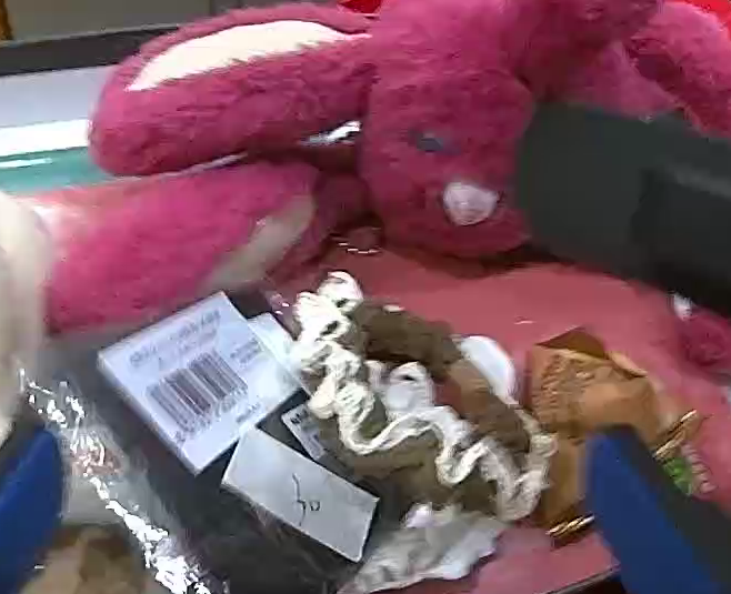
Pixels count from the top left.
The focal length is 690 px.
Depth of the spot at pixel x=198, y=192 from the viewer? Roughly is fine. Reply in plain English. Answer: The depth at the spot at pixel x=198, y=192 is 17 centimetres.
How far from the camera would you say the spot at pixel x=270, y=221 is? Roughly is fine. Reply in plain English. Answer: The distance between the camera and the spot at pixel x=270, y=221 comes out to 18 centimetres.
The spot at pixel x=504, y=129 — depth? Roughly is fine. Reply in plain English. Answer: The depth at the spot at pixel x=504, y=129 is 17 centimetres.
what depth is the spot at pixel x=473, y=265 at
Roughly is fine. Reply in plain English. Answer: The spot at pixel x=473, y=265 sits 23 centimetres from the camera.
Pick the nearer of the spot at pixel x=491, y=91 and the spot at pixel x=720, y=581. Reply in plain English. Answer: Between the spot at pixel x=491, y=91 and the spot at pixel x=720, y=581, the lens is nearest to the spot at pixel x=720, y=581.
Check whether the distance from the camera to the spot at pixel x=651, y=257 exceeds 17 centimetres. Answer: No.
What is the direct line distance between the spot at pixel x=491, y=91 and the spot at pixel x=651, y=257? Roughly is fine. Reply in plain English. Answer: The spot at pixel x=651, y=257 lies at a distance from the spot at pixel x=491, y=91 of about 10 centimetres.
Quick check: how far is the spot at pixel x=198, y=192 from the spot at pixel x=473, y=265? Roughly is fine. Reply in plain English. Answer: The straight-line distance between the spot at pixel x=198, y=192 and the spot at pixel x=473, y=265 is 10 centimetres.
